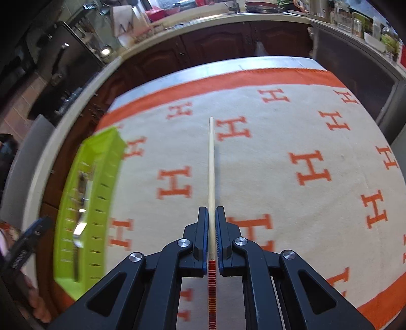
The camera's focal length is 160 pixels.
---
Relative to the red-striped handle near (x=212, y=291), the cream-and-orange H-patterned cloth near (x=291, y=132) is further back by 0.107 meters.
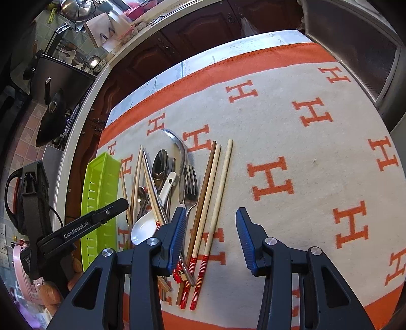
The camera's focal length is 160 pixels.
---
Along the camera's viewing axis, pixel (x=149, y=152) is 0.271 meters out.
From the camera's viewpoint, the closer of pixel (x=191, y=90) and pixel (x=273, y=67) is pixel (x=273, y=67).
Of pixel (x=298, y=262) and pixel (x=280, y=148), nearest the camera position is pixel (x=298, y=262).
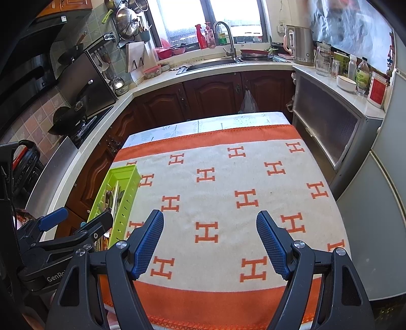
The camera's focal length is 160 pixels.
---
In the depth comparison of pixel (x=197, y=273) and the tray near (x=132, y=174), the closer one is pixel (x=197, y=273).
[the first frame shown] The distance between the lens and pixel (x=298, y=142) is 0.181 meters.
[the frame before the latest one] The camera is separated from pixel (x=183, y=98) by 0.277 meters.
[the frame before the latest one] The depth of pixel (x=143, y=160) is 0.252 meters.
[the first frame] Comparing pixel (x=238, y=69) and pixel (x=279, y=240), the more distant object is pixel (x=238, y=69).
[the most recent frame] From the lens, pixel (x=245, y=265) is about 0.239 meters away.
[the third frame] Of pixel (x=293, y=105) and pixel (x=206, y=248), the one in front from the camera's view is pixel (x=206, y=248).
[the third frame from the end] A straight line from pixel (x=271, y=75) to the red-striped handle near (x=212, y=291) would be 0.372 meters long.
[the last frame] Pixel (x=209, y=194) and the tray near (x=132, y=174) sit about 0.215 meters from each other.
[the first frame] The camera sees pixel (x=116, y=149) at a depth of 0.235 meters.
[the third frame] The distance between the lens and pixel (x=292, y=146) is 0.401 meters.
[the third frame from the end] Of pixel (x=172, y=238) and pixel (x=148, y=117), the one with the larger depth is pixel (x=148, y=117).
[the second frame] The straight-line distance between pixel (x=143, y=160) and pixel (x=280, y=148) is 0.215 meters.
